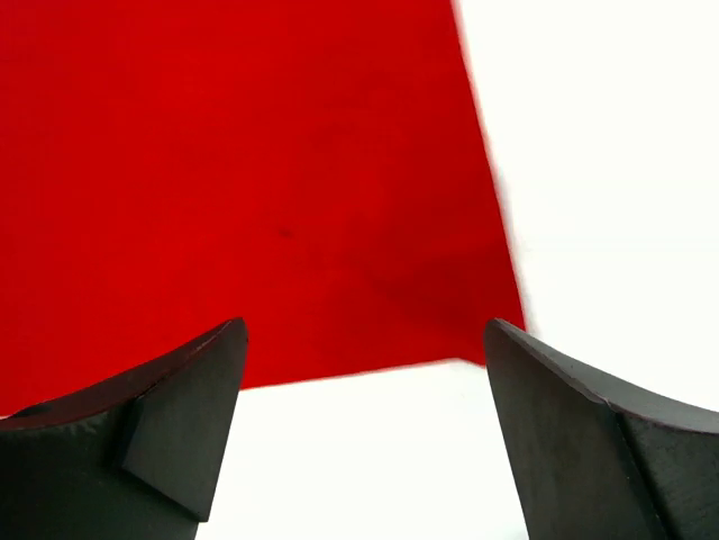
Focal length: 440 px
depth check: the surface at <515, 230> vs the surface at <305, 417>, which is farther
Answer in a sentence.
I think the surface at <305, 417>.

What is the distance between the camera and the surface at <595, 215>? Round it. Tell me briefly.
8 inches, roughly.

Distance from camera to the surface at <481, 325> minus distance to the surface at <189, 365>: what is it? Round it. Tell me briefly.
5 inches, approximately.

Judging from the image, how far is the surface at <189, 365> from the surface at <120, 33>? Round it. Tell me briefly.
8 inches

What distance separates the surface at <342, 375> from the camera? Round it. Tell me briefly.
Roughly 10 inches from the viewpoint.

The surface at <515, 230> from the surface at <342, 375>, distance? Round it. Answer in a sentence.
It comes to 5 inches.

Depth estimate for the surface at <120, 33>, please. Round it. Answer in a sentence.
I'd say 9 inches.

